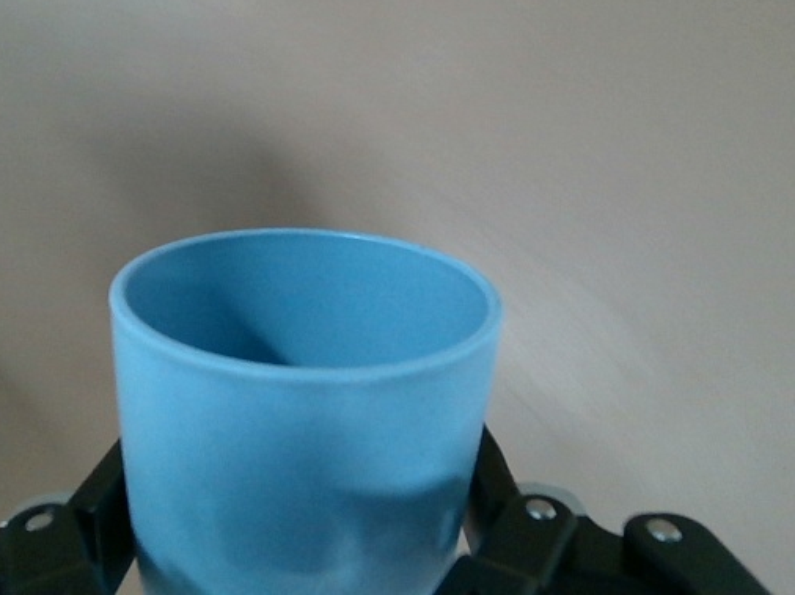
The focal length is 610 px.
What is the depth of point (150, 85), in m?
0.29
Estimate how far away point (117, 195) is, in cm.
29.2
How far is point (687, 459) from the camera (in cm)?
28.7
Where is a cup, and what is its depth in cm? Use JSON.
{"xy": [238, 449], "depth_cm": 9.8}
